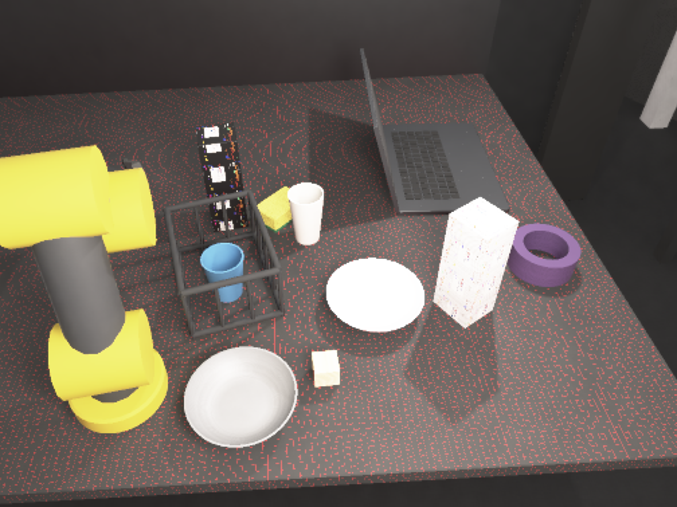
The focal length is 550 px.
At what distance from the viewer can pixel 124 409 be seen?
763mm

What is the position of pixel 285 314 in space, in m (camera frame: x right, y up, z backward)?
(-0.091, -0.103, -0.936)

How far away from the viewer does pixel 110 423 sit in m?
0.75

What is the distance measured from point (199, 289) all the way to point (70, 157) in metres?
0.29

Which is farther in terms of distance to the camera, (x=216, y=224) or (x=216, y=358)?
(x=216, y=224)

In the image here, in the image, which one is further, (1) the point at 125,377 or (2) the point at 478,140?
(2) the point at 478,140

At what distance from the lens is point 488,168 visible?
4.023 feet

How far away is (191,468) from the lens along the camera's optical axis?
29.24 inches

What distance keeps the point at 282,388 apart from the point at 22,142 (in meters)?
0.99

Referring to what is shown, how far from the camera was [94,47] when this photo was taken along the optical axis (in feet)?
4.65

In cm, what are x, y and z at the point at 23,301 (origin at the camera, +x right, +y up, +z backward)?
(-55.9, -8.5, -94.8)

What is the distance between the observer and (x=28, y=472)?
0.73 metres

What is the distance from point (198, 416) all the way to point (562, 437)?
504mm

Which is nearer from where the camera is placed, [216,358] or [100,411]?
[100,411]

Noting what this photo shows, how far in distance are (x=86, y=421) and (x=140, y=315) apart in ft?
0.55

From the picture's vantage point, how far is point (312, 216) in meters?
1.00

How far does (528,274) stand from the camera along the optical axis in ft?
3.23

